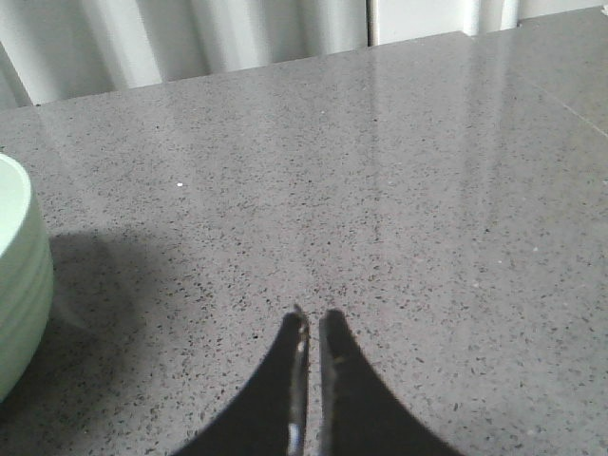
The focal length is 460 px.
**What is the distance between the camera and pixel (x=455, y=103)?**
about 450 millimeters

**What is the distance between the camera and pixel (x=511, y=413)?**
about 209 millimeters

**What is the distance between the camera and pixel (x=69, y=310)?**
about 293 millimeters

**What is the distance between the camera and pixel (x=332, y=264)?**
about 297 millimeters

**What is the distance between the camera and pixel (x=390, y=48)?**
about 586 millimeters

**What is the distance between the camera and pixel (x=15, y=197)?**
about 254 millimeters

